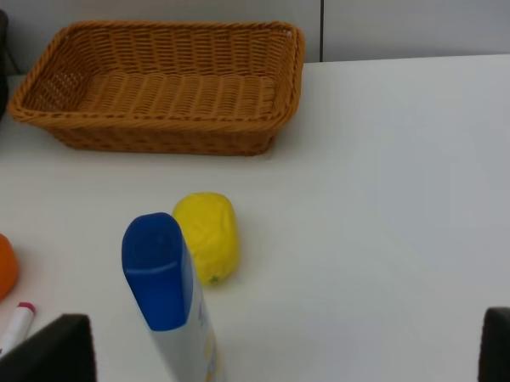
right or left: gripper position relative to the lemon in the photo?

Right

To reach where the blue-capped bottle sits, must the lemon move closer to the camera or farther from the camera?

Closer

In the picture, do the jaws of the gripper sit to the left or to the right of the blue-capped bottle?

Right

